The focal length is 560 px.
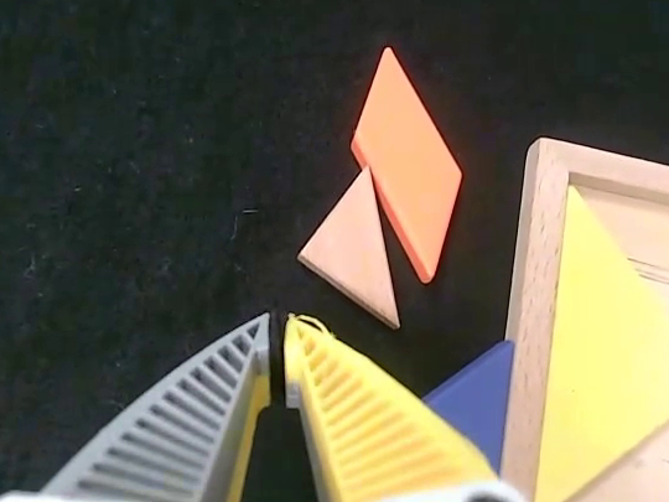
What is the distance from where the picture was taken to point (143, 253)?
16.0 cm

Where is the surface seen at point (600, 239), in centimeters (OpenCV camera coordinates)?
(7.9, -0.3, 17.2)

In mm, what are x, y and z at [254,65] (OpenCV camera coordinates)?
(-26, -59, 179)

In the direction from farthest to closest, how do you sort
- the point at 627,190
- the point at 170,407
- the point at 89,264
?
the point at 627,190 → the point at 89,264 → the point at 170,407

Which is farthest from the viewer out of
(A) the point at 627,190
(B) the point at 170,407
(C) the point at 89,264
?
(A) the point at 627,190

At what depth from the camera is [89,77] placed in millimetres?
171

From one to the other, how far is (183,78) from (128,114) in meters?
0.021

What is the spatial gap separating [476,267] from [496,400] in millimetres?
39

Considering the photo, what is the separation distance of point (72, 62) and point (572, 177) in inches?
6.23

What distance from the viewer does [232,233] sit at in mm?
165

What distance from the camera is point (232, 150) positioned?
0.171 m

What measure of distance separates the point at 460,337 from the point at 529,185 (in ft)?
0.170

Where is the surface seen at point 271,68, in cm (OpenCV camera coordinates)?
(-2.0, -5.8, 17.9)

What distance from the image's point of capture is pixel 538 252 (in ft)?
0.551

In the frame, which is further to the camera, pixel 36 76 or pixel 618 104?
pixel 618 104

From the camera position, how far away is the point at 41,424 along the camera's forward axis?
146 mm

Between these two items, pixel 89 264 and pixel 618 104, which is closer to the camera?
pixel 89 264

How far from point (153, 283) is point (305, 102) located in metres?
0.073

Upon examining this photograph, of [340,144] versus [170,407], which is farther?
[340,144]

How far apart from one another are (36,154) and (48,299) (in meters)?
0.044

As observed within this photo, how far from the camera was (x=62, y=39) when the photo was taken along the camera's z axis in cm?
17.3

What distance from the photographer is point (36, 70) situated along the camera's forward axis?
0.555 feet

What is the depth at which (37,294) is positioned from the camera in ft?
0.503
